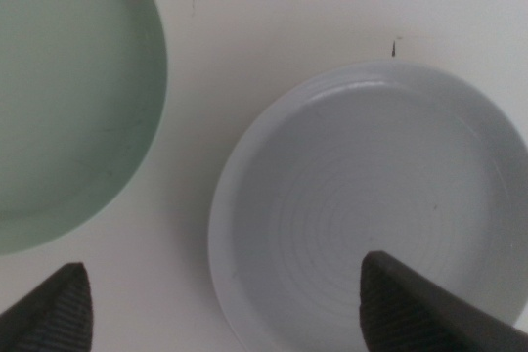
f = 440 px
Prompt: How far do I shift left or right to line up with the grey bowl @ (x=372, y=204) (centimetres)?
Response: right: 8.3

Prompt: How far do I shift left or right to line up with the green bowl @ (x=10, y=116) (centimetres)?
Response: left: 10.9

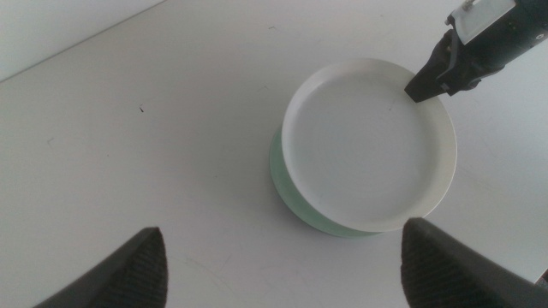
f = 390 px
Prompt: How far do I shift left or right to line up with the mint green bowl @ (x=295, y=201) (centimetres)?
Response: right: 2.0

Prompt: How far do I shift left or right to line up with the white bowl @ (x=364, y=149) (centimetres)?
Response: right: 9.3

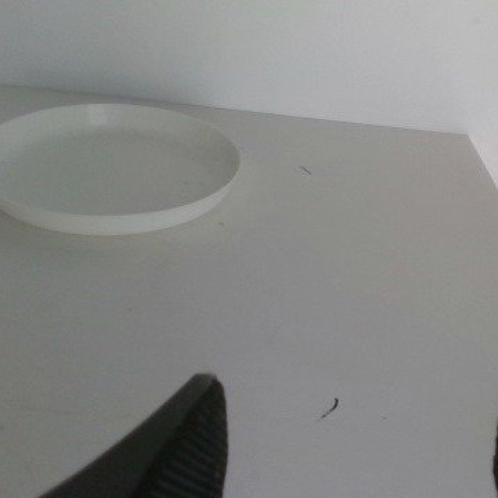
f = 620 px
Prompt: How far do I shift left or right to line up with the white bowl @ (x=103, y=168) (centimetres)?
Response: left: 18.6

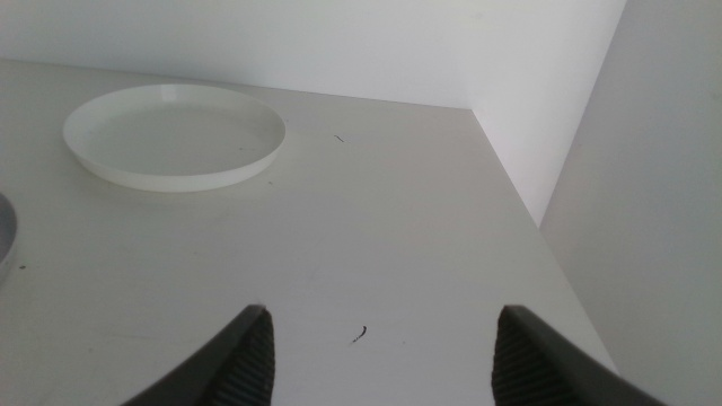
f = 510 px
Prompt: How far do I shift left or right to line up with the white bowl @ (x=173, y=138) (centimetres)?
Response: left: 18.5

